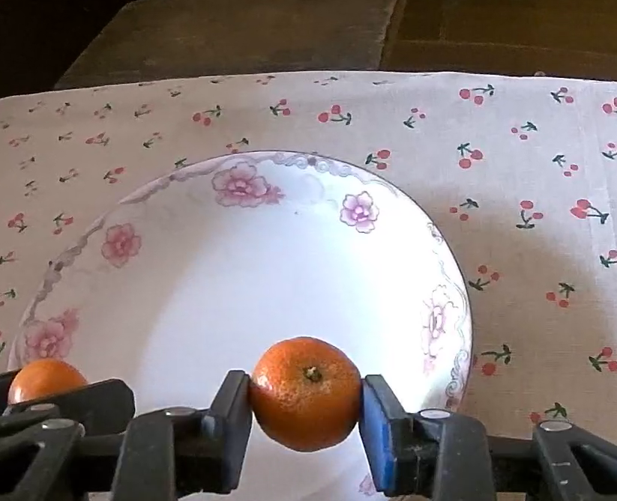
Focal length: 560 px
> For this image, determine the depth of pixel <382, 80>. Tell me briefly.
From where the picture was taken, pixel <382, 80> is about 31.2 cm away.
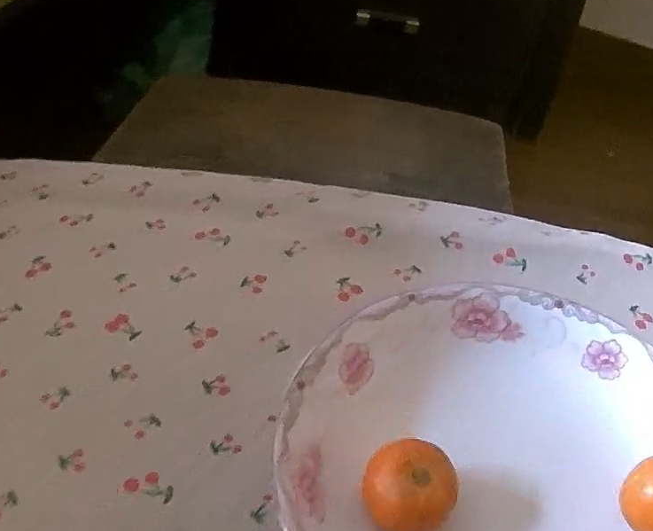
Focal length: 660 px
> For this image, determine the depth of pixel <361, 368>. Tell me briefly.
From where the picture was taken, pixel <361, 368> is about 25.6 cm away.
